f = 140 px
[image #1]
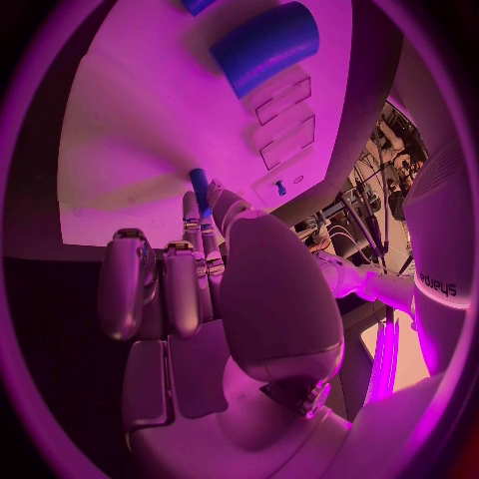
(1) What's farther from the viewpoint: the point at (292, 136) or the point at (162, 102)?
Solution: point at (292, 136)
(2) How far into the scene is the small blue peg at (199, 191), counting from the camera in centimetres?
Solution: 13.0
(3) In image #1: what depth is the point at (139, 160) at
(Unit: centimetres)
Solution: 9.6
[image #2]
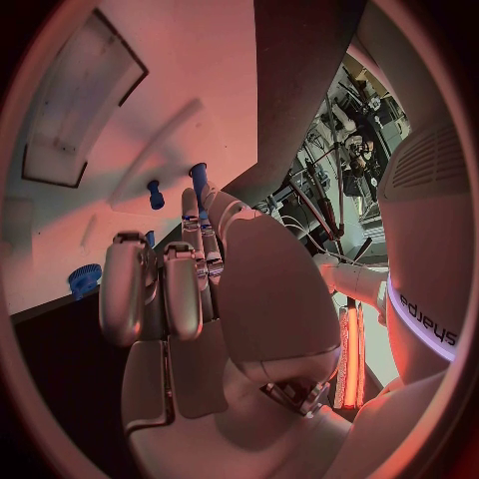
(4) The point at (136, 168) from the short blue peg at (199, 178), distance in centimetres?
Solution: 6.1
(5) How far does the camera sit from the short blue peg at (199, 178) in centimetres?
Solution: 12.9
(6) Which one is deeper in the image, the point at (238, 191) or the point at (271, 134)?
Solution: point at (238, 191)
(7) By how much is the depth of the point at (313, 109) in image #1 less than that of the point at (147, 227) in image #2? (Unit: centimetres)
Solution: 6.1
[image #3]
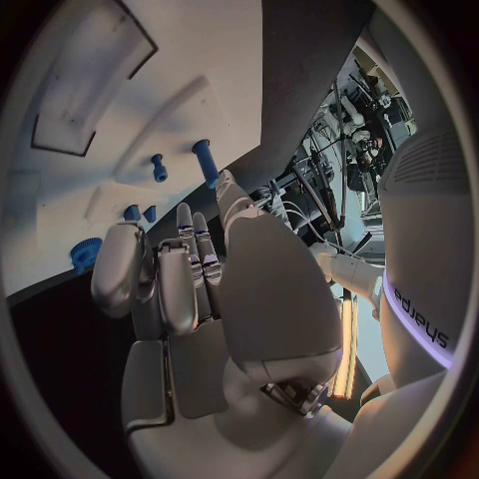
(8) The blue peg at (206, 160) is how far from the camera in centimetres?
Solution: 12.7
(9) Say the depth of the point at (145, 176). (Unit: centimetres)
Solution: 12.4
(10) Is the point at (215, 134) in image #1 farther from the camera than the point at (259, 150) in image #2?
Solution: no
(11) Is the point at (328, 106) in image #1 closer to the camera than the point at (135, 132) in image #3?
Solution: no
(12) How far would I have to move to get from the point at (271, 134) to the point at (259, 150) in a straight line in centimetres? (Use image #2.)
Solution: 3.0
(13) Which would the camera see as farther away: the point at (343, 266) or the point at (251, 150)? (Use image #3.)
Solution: point at (343, 266)
